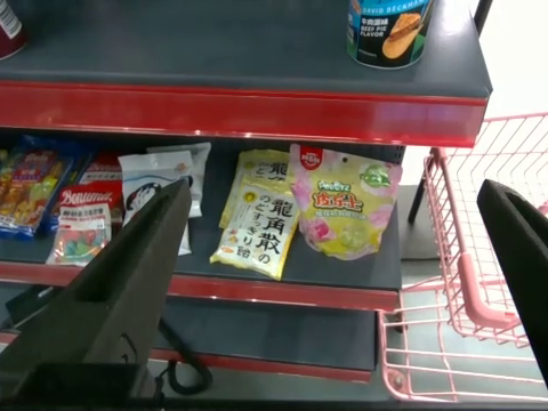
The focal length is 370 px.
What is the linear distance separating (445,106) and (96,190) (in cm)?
67.3

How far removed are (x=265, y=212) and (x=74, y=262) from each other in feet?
1.18

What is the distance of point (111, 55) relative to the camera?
0.34 metres

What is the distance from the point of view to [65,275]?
0.74 metres

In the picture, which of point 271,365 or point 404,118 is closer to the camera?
point 404,118

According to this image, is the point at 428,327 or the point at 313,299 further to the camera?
the point at 428,327

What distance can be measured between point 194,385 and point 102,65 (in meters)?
0.93

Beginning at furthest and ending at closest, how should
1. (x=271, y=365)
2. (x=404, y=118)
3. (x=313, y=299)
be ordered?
(x=271, y=365) > (x=313, y=299) > (x=404, y=118)

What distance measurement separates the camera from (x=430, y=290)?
1074 millimetres

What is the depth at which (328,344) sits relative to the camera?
968mm

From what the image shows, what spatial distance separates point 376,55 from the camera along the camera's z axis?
0.29 metres

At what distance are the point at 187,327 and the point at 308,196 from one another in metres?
0.63

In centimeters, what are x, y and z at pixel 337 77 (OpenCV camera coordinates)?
(5.0, -10.1, 29.3)

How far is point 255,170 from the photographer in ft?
2.53

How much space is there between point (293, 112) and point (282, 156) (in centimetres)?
48.9

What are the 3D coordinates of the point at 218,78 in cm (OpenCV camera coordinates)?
(-4.4, -10.2, 30.7)

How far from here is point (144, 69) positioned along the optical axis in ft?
1.06

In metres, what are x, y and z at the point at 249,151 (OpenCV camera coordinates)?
(-0.050, -0.115, 0.811)

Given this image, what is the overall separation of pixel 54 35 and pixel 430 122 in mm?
355

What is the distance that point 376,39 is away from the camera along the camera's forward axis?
27.7cm

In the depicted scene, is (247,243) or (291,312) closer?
(247,243)

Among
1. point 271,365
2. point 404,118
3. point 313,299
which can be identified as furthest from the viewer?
point 271,365

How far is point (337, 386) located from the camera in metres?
1.01
